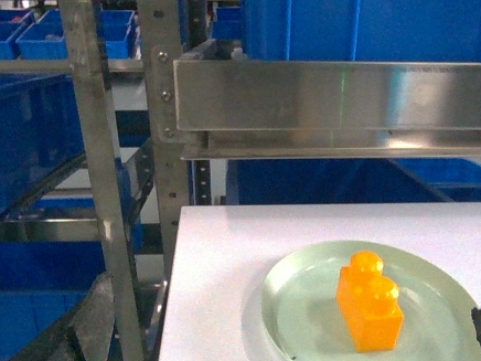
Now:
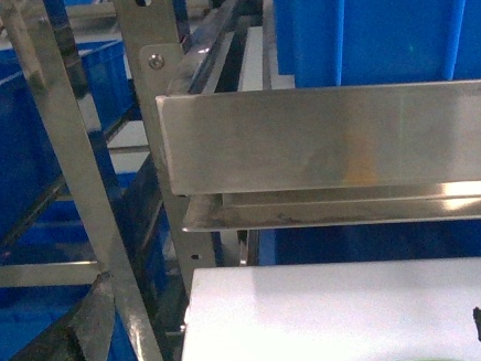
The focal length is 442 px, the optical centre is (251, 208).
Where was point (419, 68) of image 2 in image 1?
[336, 53]
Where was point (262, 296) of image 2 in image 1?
[233, 220]
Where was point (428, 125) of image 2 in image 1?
[342, 88]
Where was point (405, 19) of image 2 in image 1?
[326, 23]
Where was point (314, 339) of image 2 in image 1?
[270, 241]
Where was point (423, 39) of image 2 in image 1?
[337, 35]
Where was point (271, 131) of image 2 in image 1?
[246, 87]
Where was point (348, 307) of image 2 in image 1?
[293, 226]
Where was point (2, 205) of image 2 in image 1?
[16, 177]
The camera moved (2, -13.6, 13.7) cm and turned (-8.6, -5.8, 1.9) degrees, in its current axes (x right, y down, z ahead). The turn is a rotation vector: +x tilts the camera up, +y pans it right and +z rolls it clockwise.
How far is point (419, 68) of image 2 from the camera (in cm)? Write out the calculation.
Same point in image 1: (336, 53)
Lens distortion: small
With the camera's turn undone = (336, 53) rotated by (8.6, 5.8, -1.9) degrees = (384, -35)
Shift in y = -35 - 68 = -103 px
Pixels from centre = -35 - 208 = -243 px
Depth = (focal length * move down - pixels from centre * move ahead) / shift = (442 * (-13.6) - (-243) * 13.7) / (-103) = (-6011.2 - (-3329.1)) / (-103) = -2682.1 / (-103) = 26.0 cm
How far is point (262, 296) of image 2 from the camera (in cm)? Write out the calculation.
Same point in image 1: (233, 220)
Lens distortion: small
With the camera's turn undone = (233, 220) rotated by (8.6, 5.8, -1.9) degrees = (277, 153)
Shift in y = 153 - 296 = -143 px
Pixels from centre = 153 - 208 = -55 px
Depth = (focal length * move down - pixels from centre * move ahead) / shift = (442 * (-13.6) - (-55) * 13.7) / (-143) = (-6011.2 - (-753.5)) / (-143) = -5257.7 / (-143) = 36.8 cm
